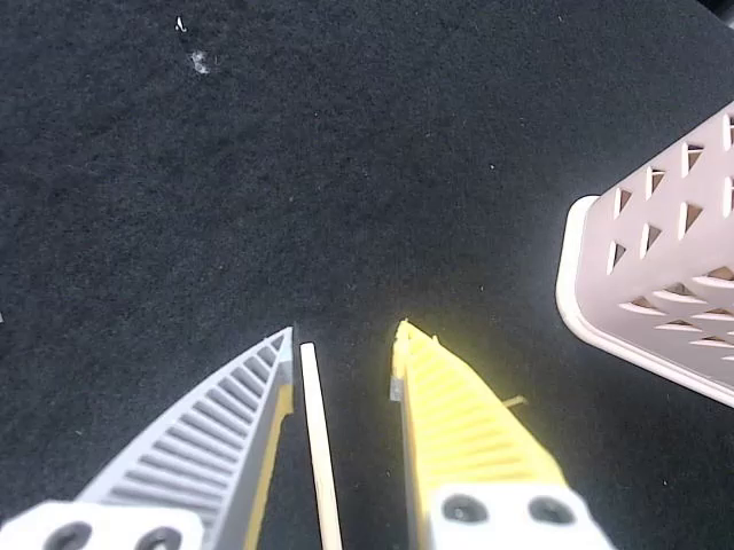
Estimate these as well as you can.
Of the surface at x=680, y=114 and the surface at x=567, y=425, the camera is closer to the surface at x=567, y=425.
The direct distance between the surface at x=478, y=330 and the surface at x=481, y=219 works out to 5.1 centimetres.
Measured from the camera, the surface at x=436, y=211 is 22.2 centimetres away.
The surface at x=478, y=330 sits 20.5 centimetres from the camera.
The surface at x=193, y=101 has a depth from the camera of 21.2 centimetres.
